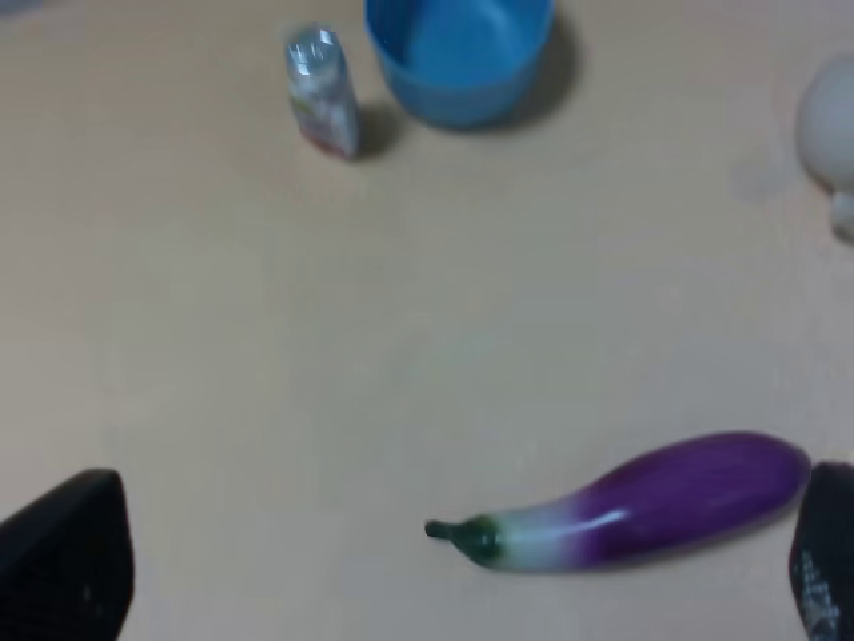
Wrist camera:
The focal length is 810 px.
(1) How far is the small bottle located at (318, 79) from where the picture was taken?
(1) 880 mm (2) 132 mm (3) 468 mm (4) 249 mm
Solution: 3
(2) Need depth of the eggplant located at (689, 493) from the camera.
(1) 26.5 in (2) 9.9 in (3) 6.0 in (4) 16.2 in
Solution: 4
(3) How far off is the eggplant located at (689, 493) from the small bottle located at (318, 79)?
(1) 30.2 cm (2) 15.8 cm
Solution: 1
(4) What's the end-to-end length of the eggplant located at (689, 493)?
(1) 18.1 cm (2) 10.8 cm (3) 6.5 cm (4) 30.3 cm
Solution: 1
